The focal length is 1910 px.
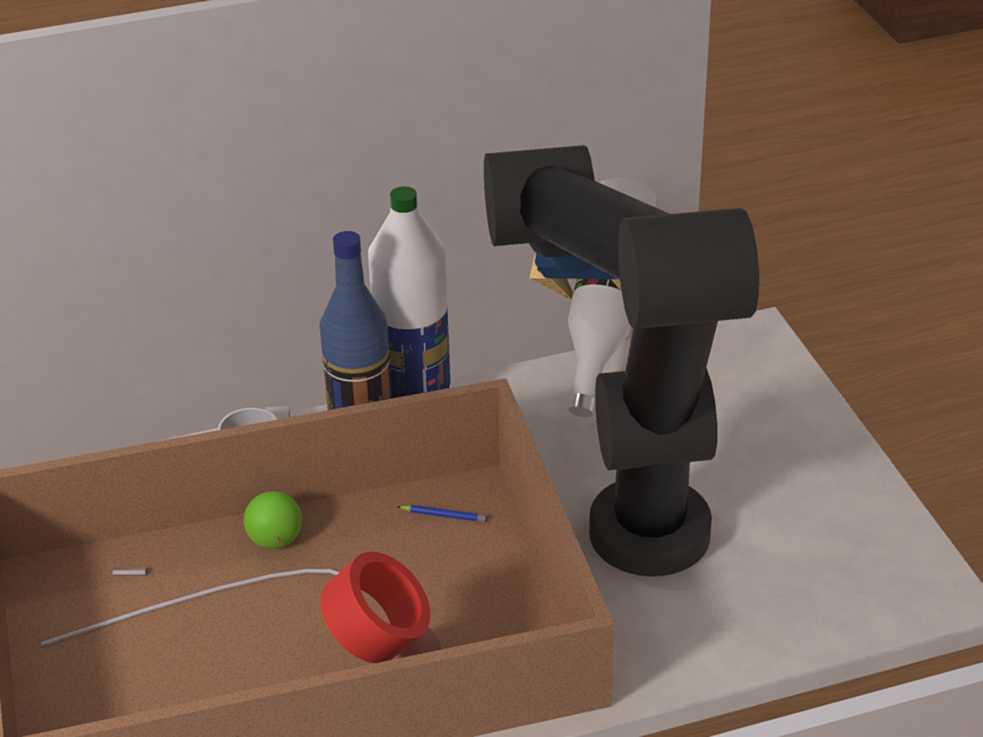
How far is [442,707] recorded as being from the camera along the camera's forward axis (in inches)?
73.74

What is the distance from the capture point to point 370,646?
1.84 m

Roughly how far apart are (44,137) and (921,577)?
1150mm

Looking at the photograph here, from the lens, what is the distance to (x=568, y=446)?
2256mm

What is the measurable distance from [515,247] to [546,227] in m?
0.63

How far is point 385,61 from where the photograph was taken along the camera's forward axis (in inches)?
94.02

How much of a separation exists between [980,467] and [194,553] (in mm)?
1678

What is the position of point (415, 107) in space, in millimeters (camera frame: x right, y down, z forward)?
(-97, -334, 2443)

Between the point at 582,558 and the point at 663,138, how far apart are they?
2.763 ft

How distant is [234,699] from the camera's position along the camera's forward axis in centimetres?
179.7

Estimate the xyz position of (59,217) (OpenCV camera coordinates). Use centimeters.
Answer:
(-53.7, -18.8, 237.5)

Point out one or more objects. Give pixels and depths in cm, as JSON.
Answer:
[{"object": "bottle", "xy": [412, 296], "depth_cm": 215.8}, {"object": "pen", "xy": [445, 513], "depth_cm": 215.5}]

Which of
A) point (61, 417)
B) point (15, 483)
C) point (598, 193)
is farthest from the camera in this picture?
point (61, 417)

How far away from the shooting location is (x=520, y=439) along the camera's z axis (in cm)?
208.4

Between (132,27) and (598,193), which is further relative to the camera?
(132,27)

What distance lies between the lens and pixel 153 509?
6.998 ft

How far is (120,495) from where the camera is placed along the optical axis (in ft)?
6.92

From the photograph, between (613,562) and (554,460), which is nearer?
(613,562)
